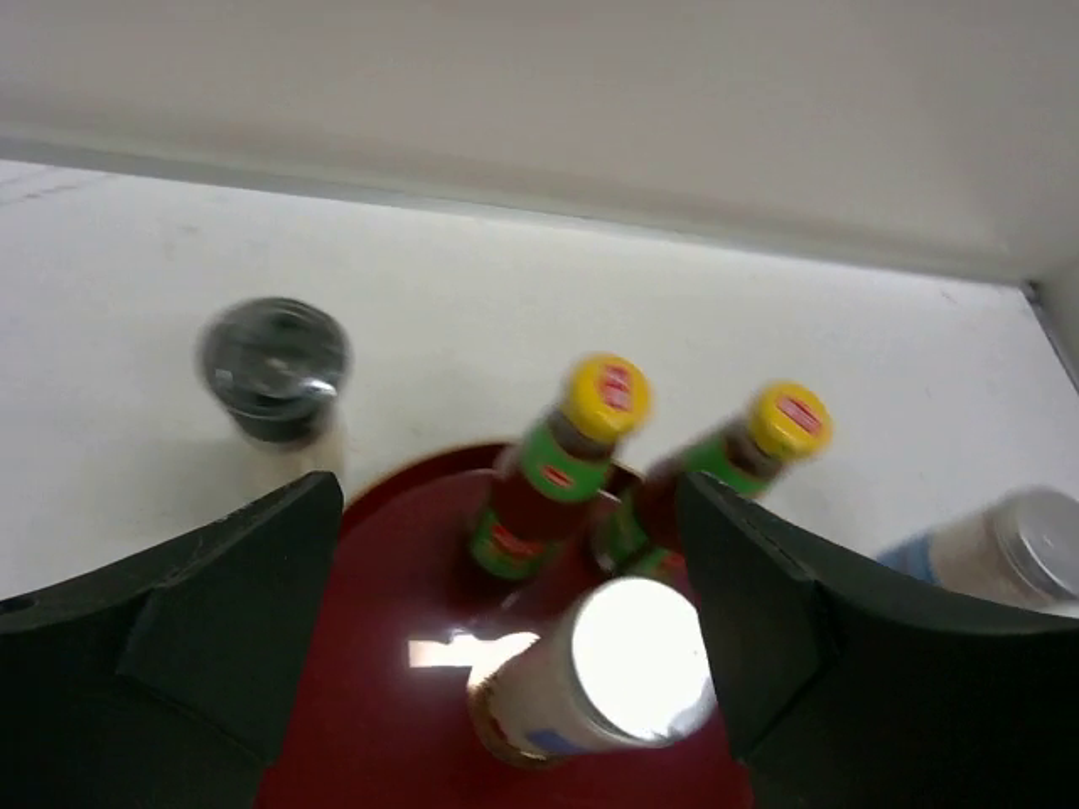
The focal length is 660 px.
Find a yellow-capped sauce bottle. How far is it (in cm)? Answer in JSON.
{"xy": [548, 481], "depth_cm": 28.0}
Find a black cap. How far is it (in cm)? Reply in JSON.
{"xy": [275, 353], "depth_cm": 28.7}
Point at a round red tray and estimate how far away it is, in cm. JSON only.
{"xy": [380, 728], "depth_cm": 34.2}
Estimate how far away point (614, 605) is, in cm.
24.8
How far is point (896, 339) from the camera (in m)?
0.598
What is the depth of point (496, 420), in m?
0.450
